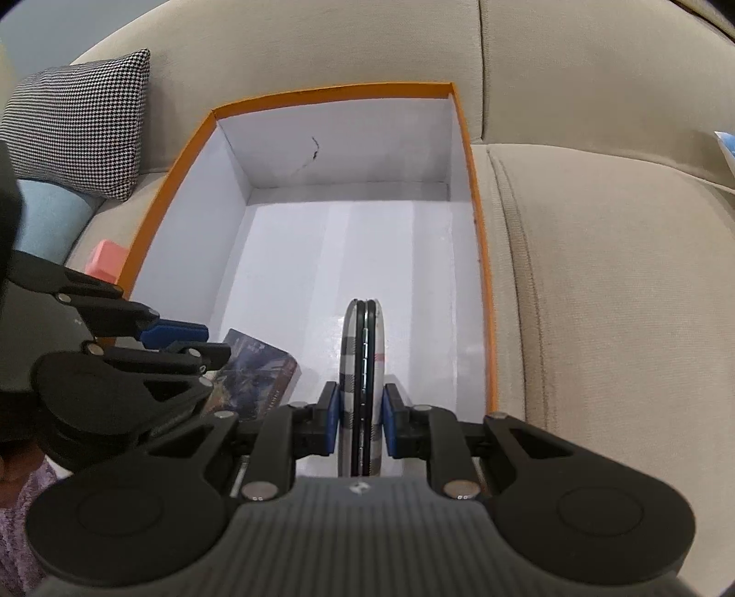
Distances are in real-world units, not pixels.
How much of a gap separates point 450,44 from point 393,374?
362 mm

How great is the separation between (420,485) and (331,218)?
0.269 metres

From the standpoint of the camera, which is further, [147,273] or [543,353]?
[543,353]

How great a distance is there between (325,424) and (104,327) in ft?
0.424

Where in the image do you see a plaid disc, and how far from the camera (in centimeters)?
(363,349), 13.2 centimeters

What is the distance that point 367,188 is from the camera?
0.301 m

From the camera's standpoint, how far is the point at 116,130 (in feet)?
1.067

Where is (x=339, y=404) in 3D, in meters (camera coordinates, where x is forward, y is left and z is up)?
(0.128, 0.012, -0.035)

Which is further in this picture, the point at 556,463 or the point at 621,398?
the point at 621,398

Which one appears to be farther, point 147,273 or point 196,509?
point 147,273

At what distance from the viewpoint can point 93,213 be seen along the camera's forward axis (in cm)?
39.8

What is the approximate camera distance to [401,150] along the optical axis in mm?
259

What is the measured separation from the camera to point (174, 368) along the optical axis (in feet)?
0.424

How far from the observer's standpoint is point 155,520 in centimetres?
4.2

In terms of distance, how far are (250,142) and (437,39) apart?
0.245 metres

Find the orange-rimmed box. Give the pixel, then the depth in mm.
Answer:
(478,221), 162 mm

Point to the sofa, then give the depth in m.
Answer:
[597, 276], 0.254 m

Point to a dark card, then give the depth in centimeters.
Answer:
(257, 372), 21.7 centimeters

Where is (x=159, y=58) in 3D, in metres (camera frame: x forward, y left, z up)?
(0.309, 0.297, 0.359)

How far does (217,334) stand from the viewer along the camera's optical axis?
0.262m

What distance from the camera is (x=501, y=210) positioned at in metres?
0.300
